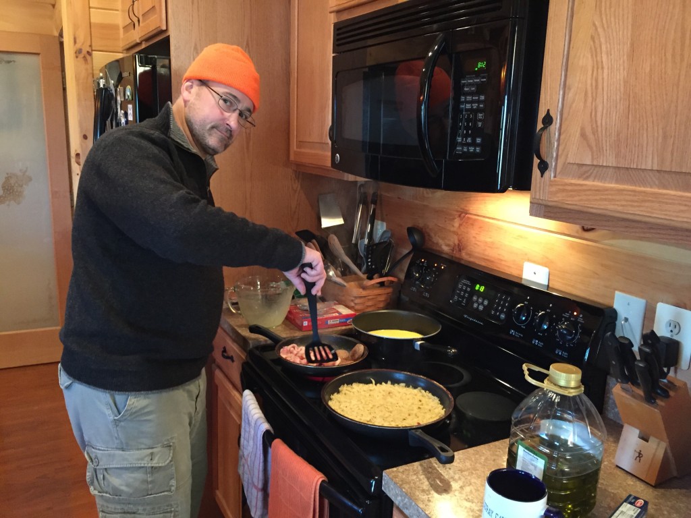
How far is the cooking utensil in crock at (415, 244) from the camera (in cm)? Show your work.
Endpoints: (414, 226), (390, 275)
Real span ≈ 18.3 cm
Span in the image = √((414 − 390)² + (275 − 226)²) = 55 px
Focal length ≈ 570 px
Distance = focal length × real span / span in the image = 570 × 18.3 / 55 = 189.7 cm
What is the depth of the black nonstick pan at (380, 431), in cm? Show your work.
Endpoints: (322, 401), (451, 449)
Real span ≈ 30.1 cm
Span in the image = √((451 − 322)² + (449 − 401)²) = 138 px
Distance = focal length × real span / span in the image = 570 × 30.1 / 138 = 124.3 cm
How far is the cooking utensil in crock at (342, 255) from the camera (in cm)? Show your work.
Endpoints: (328, 235), (363, 280)
Real span ≈ 20.9 cm
Span in the image = √((363 − 328)² + (280 − 235)²) = 57 px
Distance = focal length × real span / span in the image = 570 × 20.9 / 57 = 209.0 cm
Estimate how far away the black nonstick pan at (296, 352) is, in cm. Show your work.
Endpoints: (249, 332), (365, 346)
Real span ≈ 34.0 cm
Span in the image = √((365 − 249)² + (346 − 332)²) = 117 px
Distance = focal length × real span / span in the image = 570 × 34.0 / 117 = 165.6 cm
